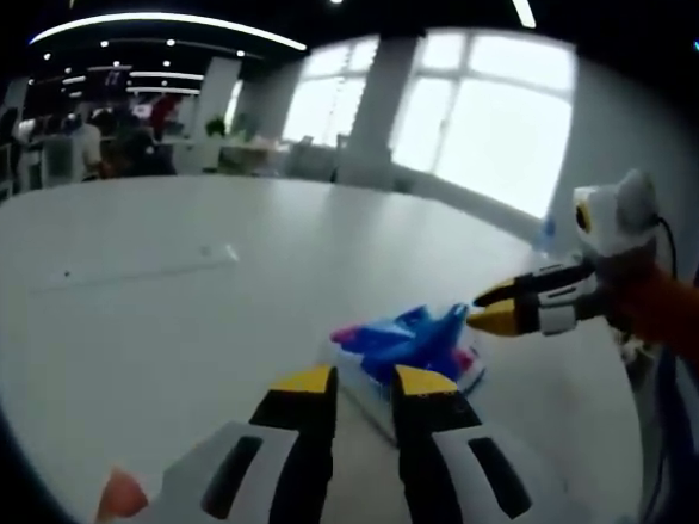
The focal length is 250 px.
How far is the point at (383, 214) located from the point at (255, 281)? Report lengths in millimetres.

approx. 556 mm

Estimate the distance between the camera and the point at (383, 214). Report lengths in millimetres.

approx. 755 mm

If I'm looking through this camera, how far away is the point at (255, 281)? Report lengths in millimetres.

approx. 265 mm

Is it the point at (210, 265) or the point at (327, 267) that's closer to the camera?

the point at (210, 265)

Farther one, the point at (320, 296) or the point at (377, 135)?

the point at (377, 135)

